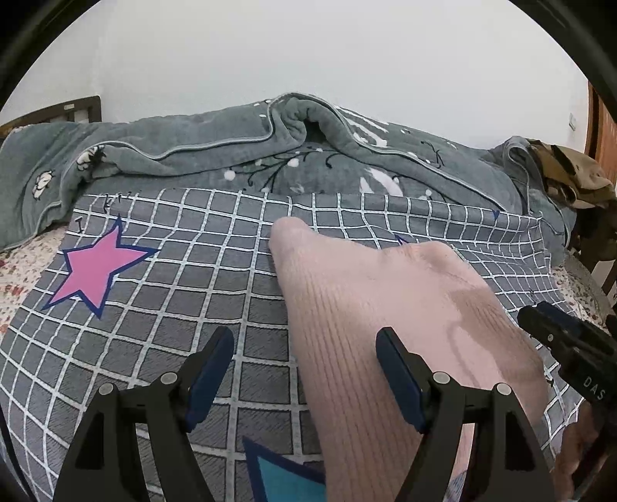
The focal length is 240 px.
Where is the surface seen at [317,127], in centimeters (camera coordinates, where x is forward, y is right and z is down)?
(37.4, 2.3, -25.5)

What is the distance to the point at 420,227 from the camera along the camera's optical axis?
1.281 feet

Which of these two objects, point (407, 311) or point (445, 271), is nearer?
point (407, 311)

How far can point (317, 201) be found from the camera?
0.385 m

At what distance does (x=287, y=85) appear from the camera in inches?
22.80

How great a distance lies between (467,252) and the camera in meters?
0.359

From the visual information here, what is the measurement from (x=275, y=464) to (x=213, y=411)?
5.5 cm

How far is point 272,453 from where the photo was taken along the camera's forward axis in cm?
11.4

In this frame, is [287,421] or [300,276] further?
[300,276]

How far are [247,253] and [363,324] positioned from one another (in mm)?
195

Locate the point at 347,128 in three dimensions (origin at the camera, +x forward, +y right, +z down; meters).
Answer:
(0.377, 0.078, -0.257)

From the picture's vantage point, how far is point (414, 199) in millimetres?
380

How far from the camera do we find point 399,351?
3.59 inches

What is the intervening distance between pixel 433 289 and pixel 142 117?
1.018 meters

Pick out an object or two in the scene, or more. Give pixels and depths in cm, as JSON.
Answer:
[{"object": "pink garment", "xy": [361, 302], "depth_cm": 15.1}, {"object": "bed", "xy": [115, 347], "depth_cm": 14.9}]

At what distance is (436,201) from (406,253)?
24.3 centimetres

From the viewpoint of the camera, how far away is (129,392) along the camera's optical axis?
60mm
